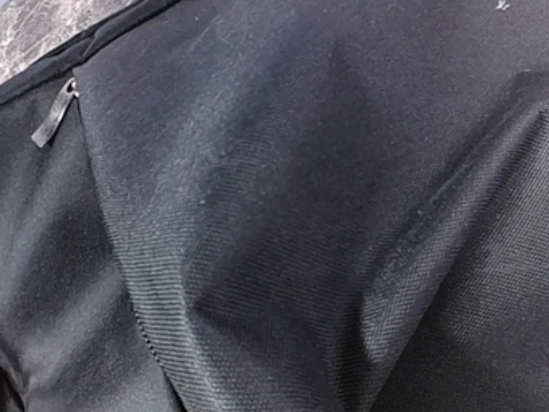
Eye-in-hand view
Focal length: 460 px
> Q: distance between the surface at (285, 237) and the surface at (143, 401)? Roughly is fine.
~4 inches
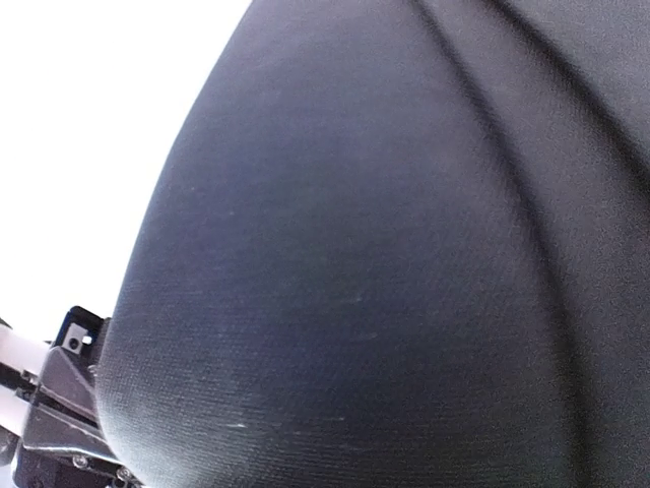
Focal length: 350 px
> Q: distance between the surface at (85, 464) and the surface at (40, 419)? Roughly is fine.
~1 inch
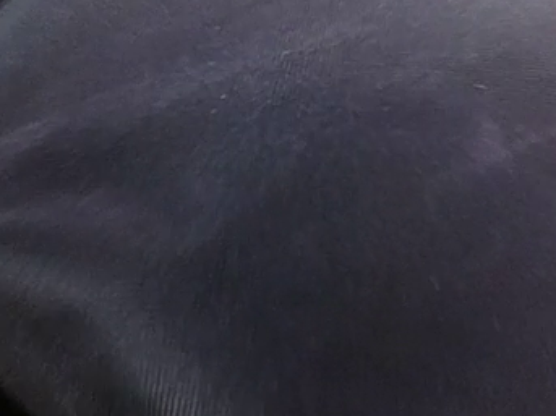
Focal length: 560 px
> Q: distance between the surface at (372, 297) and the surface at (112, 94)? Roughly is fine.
~5 inches
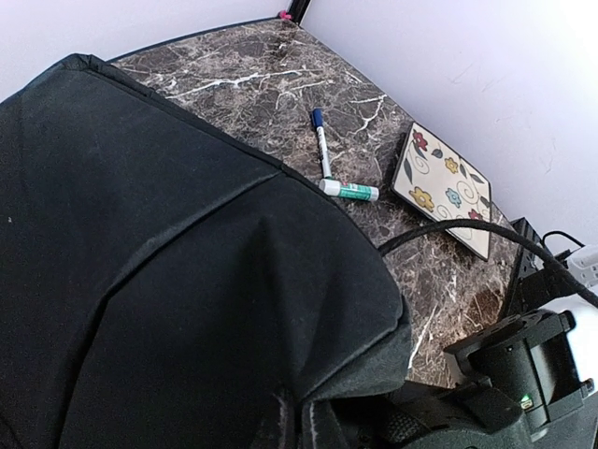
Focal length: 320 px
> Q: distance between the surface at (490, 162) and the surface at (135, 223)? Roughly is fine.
~27 inches
